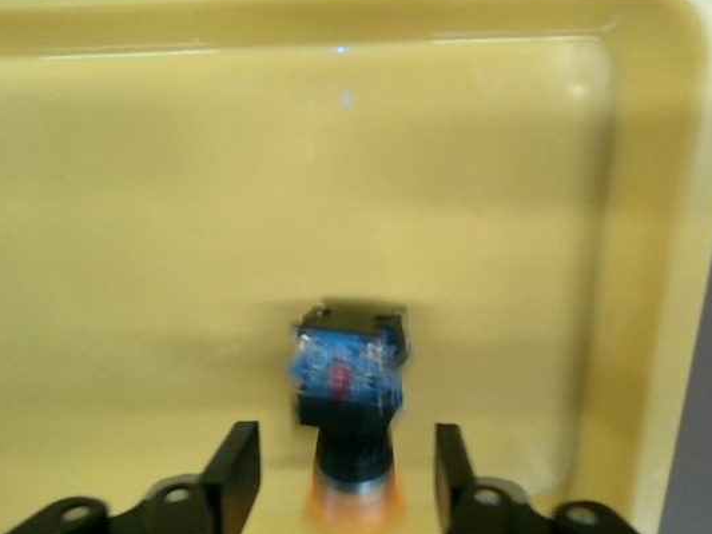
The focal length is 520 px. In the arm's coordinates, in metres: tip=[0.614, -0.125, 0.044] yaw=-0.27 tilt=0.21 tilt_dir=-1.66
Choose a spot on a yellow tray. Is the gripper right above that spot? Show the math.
Yellow tray: at (213, 136)
Going straight down, the gripper lands at: (350, 427)
Error right in the picture ≈ -0.044 m
Error up in the picture ≈ 0.094 m
Picture right, in the arm's axes = (cos(yaw), sin(yaw)) = (cos(-0.27), sin(-0.27)) = (0.964, -0.267)
Picture up, in the arm's axes = (-sin(yaw), cos(yaw)) = (0.267, 0.964)
Move = error right × picture right + error up × picture up = -0.044 × (0.964, -0.267) + 0.094 × (0.267, 0.964) = (-0.017, 0.102) m
New position = tip + move = (0.614, -0.125) + (-0.017, 0.102) = (0.597, -0.023) m
Distance to move = √((-0.017)² + 0.102²) = 0.103 m
Lined up (within 0.02 m)? 0.103 ≥ 0.02, so no
